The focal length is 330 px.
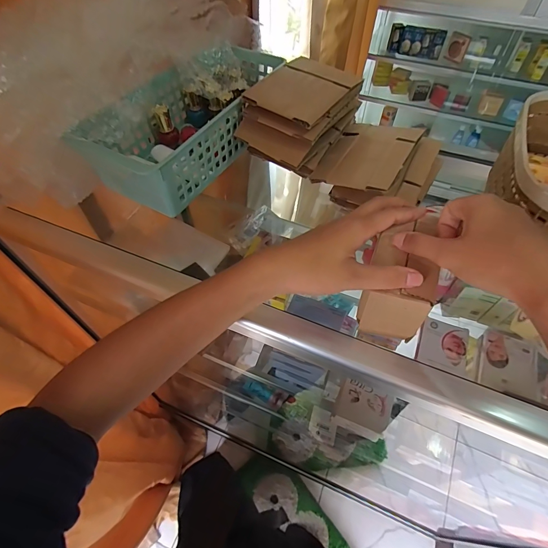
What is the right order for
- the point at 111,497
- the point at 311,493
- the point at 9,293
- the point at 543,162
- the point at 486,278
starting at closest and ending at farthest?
the point at 486,278, the point at 543,162, the point at 9,293, the point at 111,497, the point at 311,493

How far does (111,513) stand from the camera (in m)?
0.682

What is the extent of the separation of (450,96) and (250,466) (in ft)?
5.861

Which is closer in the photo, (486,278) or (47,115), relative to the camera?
(486,278)

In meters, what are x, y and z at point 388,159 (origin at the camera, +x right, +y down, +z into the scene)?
(0.140, -0.140, 0.408)

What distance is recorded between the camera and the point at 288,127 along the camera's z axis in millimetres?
400

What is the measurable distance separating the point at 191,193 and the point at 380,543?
3.938ft

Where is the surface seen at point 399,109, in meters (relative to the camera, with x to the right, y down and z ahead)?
(0.641, -0.843, 1.704)

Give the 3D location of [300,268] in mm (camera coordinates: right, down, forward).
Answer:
(21, -5, 267)

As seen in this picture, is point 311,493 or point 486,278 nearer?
point 486,278

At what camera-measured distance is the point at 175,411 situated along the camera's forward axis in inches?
45.27

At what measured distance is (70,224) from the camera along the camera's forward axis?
23.71 inches

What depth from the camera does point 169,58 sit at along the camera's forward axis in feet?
1.515

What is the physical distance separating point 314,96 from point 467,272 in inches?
11.79

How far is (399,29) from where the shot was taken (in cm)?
148.9

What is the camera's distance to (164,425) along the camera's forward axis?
1.071 meters

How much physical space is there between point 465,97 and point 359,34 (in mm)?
698

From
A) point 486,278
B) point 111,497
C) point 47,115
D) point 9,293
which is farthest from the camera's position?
point 111,497

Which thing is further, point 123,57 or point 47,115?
point 123,57

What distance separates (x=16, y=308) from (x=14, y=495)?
350 mm

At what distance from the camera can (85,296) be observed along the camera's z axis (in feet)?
2.274

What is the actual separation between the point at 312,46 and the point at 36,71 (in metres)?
0.842

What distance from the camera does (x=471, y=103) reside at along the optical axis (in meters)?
1.536
